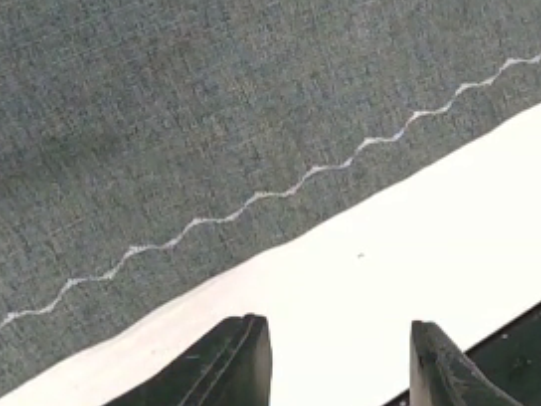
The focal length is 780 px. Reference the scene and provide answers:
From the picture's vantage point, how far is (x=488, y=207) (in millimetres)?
316

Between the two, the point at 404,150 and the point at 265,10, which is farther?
the point at 404,150

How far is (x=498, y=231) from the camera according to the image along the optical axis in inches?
12.64

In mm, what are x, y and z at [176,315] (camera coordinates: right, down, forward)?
(-32, 39, 276)

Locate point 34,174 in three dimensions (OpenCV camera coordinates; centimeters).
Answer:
(-7.0, -0.8, 24.3)

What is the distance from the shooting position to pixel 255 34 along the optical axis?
0.844ft

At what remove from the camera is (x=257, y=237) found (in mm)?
277

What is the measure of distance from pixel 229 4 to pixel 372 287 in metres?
0.122

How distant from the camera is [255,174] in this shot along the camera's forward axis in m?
0.270

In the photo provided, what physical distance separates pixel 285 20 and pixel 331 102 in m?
0.033

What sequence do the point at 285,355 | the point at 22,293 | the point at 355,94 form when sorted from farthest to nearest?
the point at 285,355 > the point at 355,94 > the point at 22,293

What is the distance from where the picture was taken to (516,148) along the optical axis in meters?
0.312

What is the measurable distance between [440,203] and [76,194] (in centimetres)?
13.9

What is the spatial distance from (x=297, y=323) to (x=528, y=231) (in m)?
0.111

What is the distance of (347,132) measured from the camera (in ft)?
0.916

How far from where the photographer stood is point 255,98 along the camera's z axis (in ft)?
0.862

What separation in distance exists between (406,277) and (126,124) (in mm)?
128

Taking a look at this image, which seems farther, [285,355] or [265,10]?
[285,355]

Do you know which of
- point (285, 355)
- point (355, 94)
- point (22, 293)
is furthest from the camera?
point (285, 355)

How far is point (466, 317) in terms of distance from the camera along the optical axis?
1.079ft

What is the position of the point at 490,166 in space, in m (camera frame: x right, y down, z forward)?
(0.089, -0.015, 0.310)

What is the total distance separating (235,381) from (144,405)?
0.016 metres
